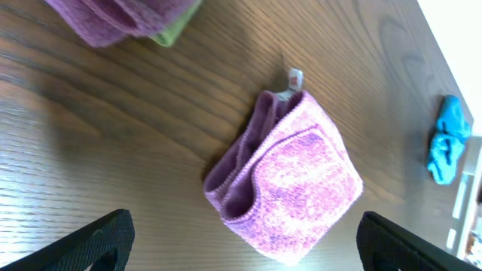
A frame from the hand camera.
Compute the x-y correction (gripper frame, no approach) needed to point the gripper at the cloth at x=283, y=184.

Right 3.5 cm / down 5.5 cm.

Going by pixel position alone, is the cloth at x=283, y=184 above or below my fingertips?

Above.

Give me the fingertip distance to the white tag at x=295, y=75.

Around 17.3 cm.

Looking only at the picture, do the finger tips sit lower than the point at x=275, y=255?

No.

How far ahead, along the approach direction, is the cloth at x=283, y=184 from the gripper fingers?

Around 9.7 cm.

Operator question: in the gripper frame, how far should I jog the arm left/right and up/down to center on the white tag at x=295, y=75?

Right 5.1 cm / up 2.1 cm.

